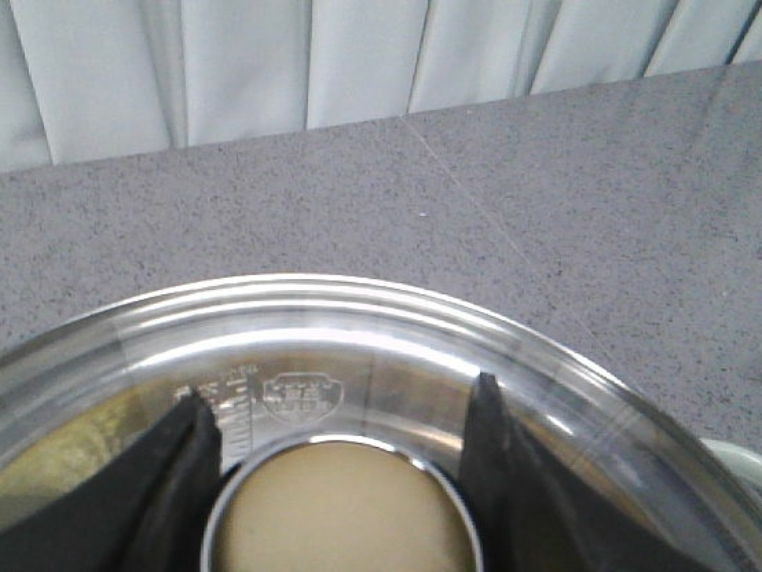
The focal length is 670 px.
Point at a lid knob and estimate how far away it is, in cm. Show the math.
Pixel: (341, 552)
Edges: (202, 547), (480, 547)
Size in the image = 480 - 202 = 278 px
Real size ≈ 4.0 cm
Distance = focal length × real size / size in the image = 670 × 4.0 / 278 = 9.6 cm
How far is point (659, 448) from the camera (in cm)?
18.4
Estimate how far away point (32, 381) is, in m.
0.173
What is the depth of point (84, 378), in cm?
18.0
